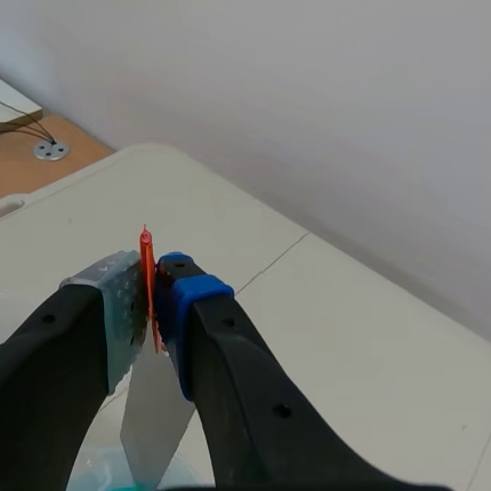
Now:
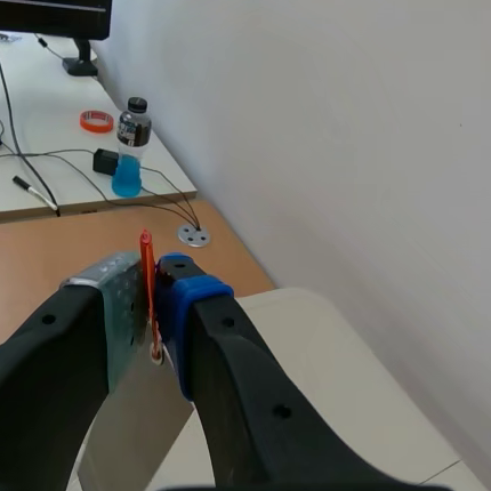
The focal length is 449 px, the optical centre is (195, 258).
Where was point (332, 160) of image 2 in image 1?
[144, 21]
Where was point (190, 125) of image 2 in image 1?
[10, 42]
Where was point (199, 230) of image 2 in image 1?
[54, 143]
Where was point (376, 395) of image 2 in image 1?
[229, 208]
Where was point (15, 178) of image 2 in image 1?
out of view
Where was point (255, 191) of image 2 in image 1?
[92, 85]
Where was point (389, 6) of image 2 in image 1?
out of view
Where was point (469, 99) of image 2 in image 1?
out of view
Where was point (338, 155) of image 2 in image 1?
[147, 14]
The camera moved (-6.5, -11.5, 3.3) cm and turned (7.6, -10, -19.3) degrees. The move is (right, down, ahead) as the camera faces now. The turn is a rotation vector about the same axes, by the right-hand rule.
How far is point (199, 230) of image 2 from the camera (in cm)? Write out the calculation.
Match in image 1: (54, 143)
Lens distortion: small
With the camera's turn undone = (54, 143) rotated by (-7.6, 10, 19.3) degrees = (171, 182)
Shift in y = 182 - 230 = -48 px
Pixels from centre = 182 - 258 = -76 px
Depth = (focal length × move down - pixels from centre × move ahead) / shift = (449 × (-11.5) - (-76) × 3.3) / (-48) = (-5163.5 - (-250.8)) / (-48) = -4912.7 / (-48) = 102.3 cm
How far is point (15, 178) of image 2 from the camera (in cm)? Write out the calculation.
Match in image 1: out of view, so can't triangulate
Estimated depth ≈ 97.3 cm
